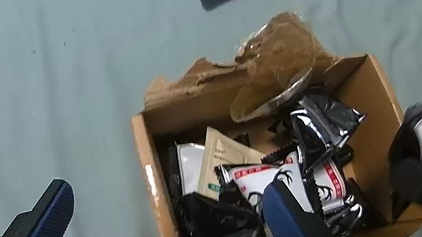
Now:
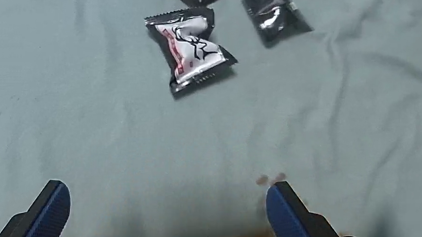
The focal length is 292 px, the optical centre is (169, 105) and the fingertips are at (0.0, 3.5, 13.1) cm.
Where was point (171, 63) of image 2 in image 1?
out of view
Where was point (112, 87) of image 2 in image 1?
[156, 9]
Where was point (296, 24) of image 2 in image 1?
out of view
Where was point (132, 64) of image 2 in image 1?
out of view
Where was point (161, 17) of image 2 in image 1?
out of view
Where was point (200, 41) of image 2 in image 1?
out of view
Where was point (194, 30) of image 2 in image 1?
out of view
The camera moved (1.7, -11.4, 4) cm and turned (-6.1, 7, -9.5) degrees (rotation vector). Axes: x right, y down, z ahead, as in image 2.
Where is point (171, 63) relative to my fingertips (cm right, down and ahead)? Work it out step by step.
Match in image 1: out of view, so can't triangulate
Depth by eye ≈ 23.7 cm
Right of the camera = (x − centre x) × depth / focal length = (171 − 169) × 23.7 / 292 = 0.2 cm
Down from the camera = (y − centre y) × depth / focal length = (63 − 105) × 23.7 / 292 = -3.4 cm
Offset = (right, down, depth) − fingertips = (0.2, -3.4, 23.7) − (0.0, 3.5, 13.1) = (0.2, -6.9, 10.6) cm
Is that point where the fingertips would close? no
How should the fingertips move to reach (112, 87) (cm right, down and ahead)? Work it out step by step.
Match in image 1: (156, 9)
Lens distortion: small
Corrected for the turn = (156, 9) rotated by (6.1, -7, 9.5) degrees = (138, -32)
Shift in y = -32 − 87 = -119 px
Pixels from centre = -32 − 105 = -137 px
Depth = (focal length × move down − pixels from centre × move ahead) / shift = (292 × (-11.4) − (-137) × 4) / (-119) = (-3328.8 − (-548)) / (-119) = -2780.8 / (-119) = 23.4 cm
Right of the camera = (x − centre x) × depth / focal length = (112 − 169) × 23.4 / 292 = -4.6 cm
Down from the camera = (y − centre y) × depth / focal length = (87 − 105) × 23.4 / 292 = -1.4 cm
Offset = (right, down, depth) − fingertips = (-4.6, -1.4, 23.4) − (0.0, 3.5, 13.1) = (-4.6, -4.9, 10.3) cm
Is that point where the fingertips would close? no
